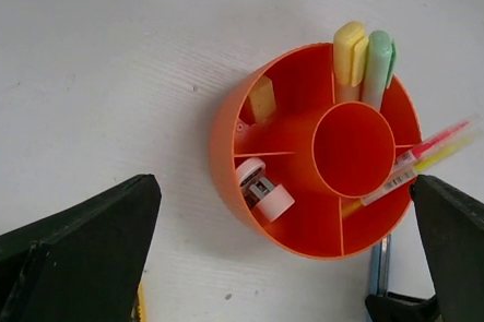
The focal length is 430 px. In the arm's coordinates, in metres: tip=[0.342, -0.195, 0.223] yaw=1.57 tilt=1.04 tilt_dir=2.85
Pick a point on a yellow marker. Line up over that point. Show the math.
Yellow marker: at (351, 40)
Spot straight below the gripper: (179, 179)
Error right in the picture ≈ 0.083 m
Error up in the picture ≈ 0.087 m
Picture right, in the arm's axes = (cos(yaw), sin(yaw)) = (cos(1.57), sin(1.57)) = (0.001, 1.000)
Picture up, in the arm's axes = (-sin(yaw), cos(yaw)) = (-1.000, 0.001)
Move = error right × picture right + error up × picture up = 0.083 × (0.001, 1.000) + 0.087 × (-1.000, 0.001) = (-0.087, 0.083) m
Target = tip + move = (0.342, -0.195) + (-0.087, 0.083) = (0.255, -0.112) m
Length of the move = √((-0.087)² + 0.083²) = 0.120 m
Lined up before the move (within 0.02 m)? 0.120 ≥ 0.02, so no
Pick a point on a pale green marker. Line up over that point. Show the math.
Pale green marker: at (380, 48)
Spot straight below the gripper: (179, 179)
Error right in the picture ≈ 0.102 m
Error up in the picture ≈ 0.083 m
Picture right, in the arm's axes = (cos(yaw), sin(yaw)) = (cos(1.57), sin(1.57)) = (0.001, 1.000)
Picture up, in the arm's axes = (-sin(yaw), cos(yaw)) = (-1.000, 0.001)
Move = error right × picture right + error up × picture up = 0.102 × (0.001, 1.000) + 0.083 × (-1.000, 0.001) = (-0.083, 0.102) m
Target = tip + move = (0.342, -0.195) + (-0.083, 0.102) = (0.259, -0.093) m
Length of the move = √((-0.083)² + 0.102²) = 0.132 m
Lined up before the move (within 0.02 m)? 0.132 ≥ 0.02, so no
